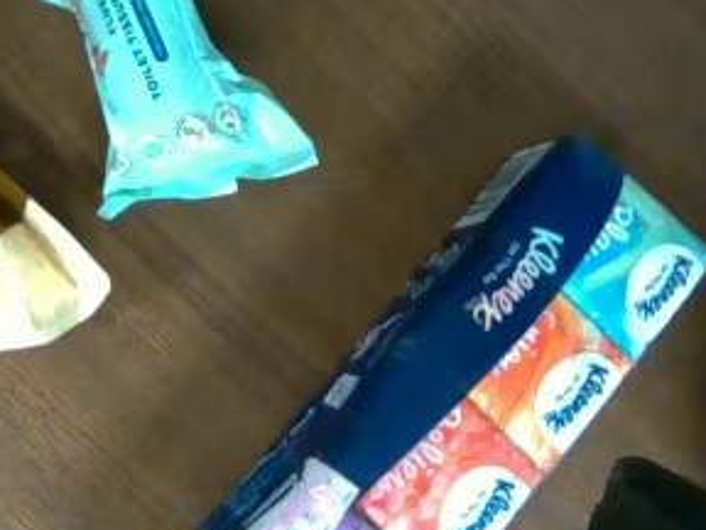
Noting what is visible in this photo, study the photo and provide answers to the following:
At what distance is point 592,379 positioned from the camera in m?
0.305

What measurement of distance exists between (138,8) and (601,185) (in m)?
0.182

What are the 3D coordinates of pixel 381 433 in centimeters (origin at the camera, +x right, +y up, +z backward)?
(0.8, -5.7, -28.0)

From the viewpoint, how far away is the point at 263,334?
12.86 inches

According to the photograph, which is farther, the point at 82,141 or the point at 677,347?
the point at 677,347

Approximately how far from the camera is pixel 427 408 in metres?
0.285

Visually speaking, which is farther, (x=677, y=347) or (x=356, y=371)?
(x=677, y=347)

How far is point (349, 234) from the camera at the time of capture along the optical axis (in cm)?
34.0

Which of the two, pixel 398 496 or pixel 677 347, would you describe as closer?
pixel 398 496

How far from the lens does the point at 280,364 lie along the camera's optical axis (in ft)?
1.077

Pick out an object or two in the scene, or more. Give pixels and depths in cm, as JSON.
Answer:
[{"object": "small teal wipes packet", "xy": [167, 47], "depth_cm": 27.0}, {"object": "long tissue multipack", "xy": [457, 445], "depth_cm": 28.8}]

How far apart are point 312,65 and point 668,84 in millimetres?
168

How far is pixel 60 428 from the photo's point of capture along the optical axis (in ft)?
0.983

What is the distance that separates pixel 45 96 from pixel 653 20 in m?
0.278

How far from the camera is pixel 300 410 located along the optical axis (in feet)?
1.077

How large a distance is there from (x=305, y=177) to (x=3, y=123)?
0.411 feet

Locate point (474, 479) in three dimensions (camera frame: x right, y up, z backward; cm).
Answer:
(4.0, -7.3, -28.9)

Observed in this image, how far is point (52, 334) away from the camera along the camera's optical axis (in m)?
0.281
